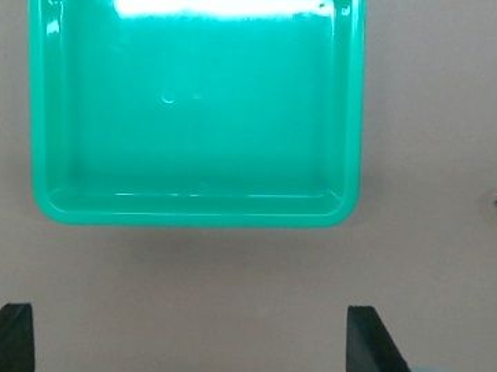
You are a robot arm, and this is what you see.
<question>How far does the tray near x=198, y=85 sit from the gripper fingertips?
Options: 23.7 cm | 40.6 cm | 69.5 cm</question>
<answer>40.6 cm</answer>
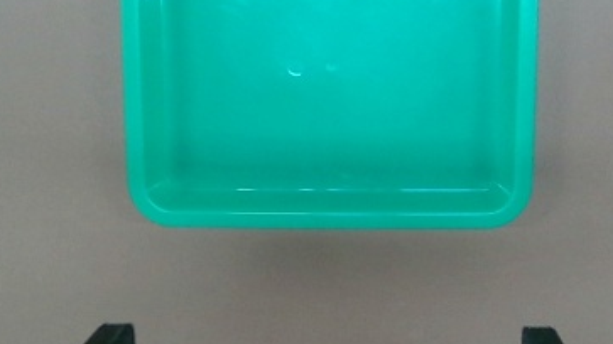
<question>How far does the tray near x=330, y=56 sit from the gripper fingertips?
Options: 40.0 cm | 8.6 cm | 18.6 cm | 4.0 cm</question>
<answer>40.0 cm</answer>
